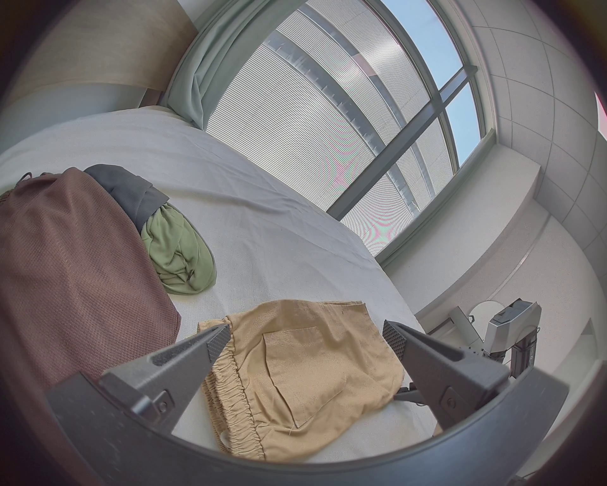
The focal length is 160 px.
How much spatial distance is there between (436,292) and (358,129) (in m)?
1.88

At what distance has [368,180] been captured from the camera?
136.4cm

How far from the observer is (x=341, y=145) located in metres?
1.17

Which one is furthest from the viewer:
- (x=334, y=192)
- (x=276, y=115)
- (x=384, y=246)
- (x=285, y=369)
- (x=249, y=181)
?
(x=384, y=246)

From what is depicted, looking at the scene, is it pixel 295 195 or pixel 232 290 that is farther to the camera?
pixel 295 195

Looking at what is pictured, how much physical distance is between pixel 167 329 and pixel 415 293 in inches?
87.50

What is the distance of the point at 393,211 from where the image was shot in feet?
5.52

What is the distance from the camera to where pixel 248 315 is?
0.17 m

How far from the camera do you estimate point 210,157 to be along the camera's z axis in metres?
0.54

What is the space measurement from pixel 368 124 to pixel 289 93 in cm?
69.7

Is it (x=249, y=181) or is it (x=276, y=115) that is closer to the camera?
(x=249, y=181)

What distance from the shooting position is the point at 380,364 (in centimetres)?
33.3

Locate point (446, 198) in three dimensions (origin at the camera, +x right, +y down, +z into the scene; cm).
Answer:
(176.6, -54.4, 157.0)

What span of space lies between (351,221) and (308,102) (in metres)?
1.13

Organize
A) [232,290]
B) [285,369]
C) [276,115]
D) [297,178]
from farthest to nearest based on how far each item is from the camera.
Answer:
[297,178] → [276,115] → [232,290] → [285,369]

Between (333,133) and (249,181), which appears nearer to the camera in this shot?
(249,181)

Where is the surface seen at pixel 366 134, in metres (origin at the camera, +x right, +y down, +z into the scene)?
(0.531, -0.908, 1.169)

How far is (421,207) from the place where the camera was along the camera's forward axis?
69.43 inches

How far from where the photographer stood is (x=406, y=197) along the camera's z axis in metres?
1.60

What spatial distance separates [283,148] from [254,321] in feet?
3.84

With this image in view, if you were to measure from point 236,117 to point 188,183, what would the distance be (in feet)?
2.66

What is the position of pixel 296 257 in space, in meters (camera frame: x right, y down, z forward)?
(-0.020, 0.041, 0.458)

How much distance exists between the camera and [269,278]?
32.2 cm
